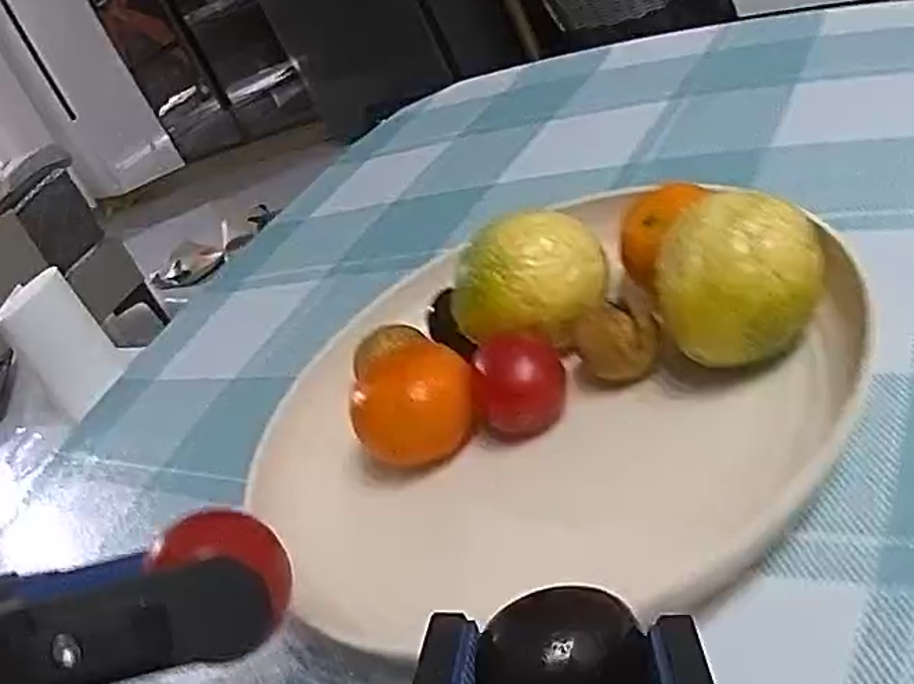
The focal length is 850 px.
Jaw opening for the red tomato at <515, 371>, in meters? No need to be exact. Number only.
0.03
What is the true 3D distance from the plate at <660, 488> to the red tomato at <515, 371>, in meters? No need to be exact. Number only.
0.06
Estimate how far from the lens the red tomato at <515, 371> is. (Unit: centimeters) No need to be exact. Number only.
25
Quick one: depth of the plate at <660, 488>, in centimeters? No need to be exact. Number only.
22
